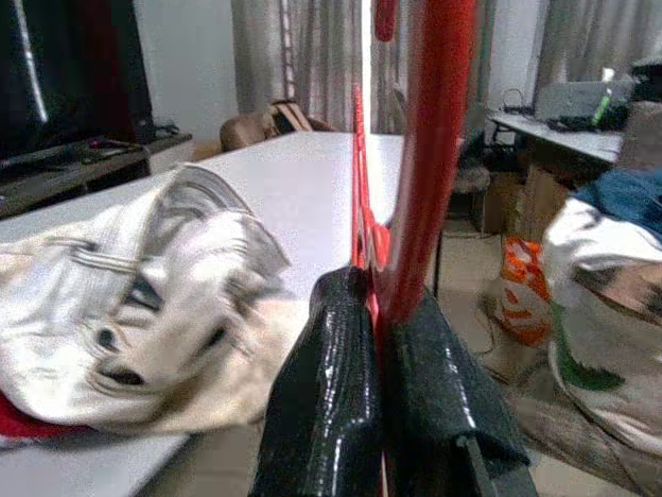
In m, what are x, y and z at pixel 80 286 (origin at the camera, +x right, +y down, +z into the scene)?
(-0.186, 0.028, 0.319)

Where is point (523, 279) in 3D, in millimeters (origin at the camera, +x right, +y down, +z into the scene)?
(593, 97, 1316)

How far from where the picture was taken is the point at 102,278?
12.64 inches

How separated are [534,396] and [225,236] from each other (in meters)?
0.65

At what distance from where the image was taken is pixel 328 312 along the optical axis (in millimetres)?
72

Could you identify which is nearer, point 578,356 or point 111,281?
point 111,281

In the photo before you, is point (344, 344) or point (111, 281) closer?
point (344, 344)

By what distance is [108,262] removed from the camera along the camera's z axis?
0.33 m

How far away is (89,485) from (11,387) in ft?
0.29

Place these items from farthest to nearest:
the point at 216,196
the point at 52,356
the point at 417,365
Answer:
the point at 216,196 → the point at 52,356 → the point at 417,365

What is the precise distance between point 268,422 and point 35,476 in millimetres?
340

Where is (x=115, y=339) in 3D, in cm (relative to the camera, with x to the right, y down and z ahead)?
(-15.2, 6.4, 30.4)

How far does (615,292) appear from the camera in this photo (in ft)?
1.85

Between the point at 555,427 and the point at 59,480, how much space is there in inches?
27.21

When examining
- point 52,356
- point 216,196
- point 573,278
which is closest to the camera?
point 52,356

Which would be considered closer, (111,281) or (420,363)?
(420,363)

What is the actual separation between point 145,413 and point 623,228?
2.092ft

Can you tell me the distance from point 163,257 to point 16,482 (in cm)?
18.1

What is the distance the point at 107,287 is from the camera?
31.8 cm

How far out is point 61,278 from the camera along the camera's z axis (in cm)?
32.2

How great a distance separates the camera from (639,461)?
0.64m

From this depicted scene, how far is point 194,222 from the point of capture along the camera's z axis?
37.5 centimetres

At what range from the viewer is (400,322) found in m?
0.07
